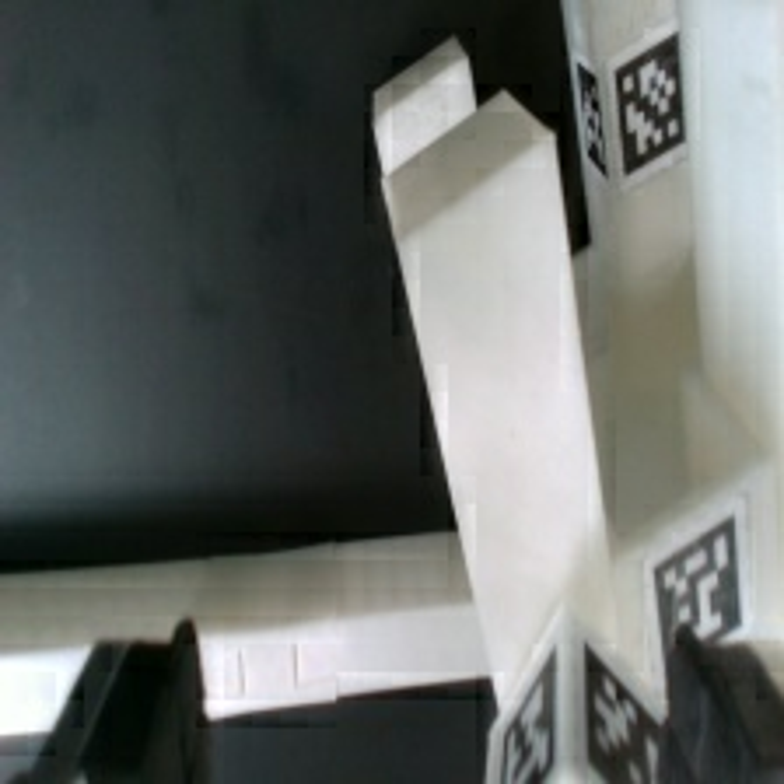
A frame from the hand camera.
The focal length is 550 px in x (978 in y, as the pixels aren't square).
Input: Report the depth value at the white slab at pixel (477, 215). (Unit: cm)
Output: 10.2
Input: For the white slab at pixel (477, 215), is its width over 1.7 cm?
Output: Yep
